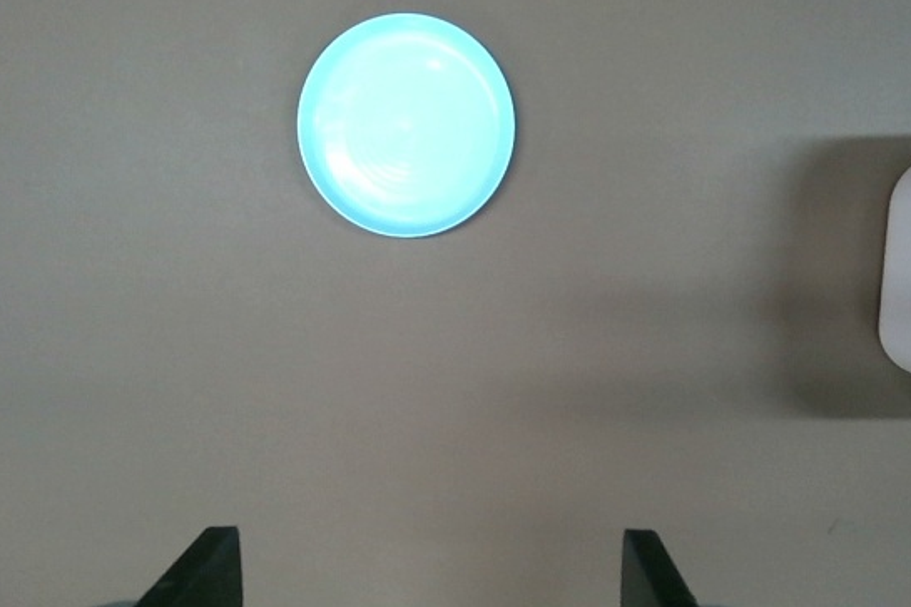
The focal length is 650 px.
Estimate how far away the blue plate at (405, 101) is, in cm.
54.5
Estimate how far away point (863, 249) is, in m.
0.584
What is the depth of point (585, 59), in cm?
56.0
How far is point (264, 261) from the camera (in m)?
0.587
